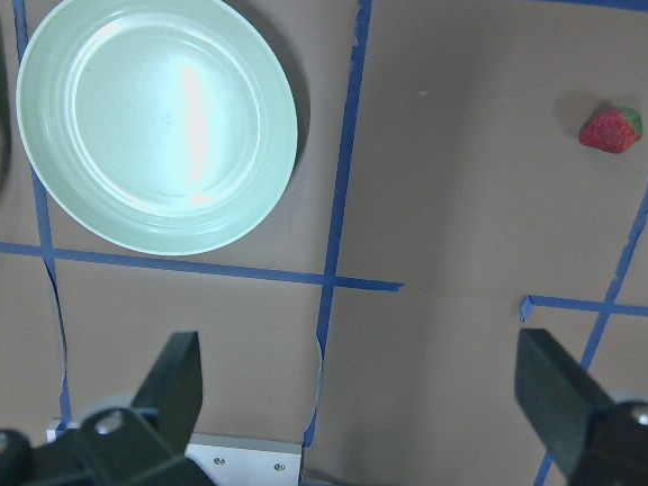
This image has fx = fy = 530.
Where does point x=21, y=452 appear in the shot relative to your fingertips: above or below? Below
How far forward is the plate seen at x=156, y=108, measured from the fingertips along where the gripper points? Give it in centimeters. Approx. 23.7 centimeters
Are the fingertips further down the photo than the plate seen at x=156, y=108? Yes
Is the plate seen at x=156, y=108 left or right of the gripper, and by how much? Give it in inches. Left: 5.3 inches
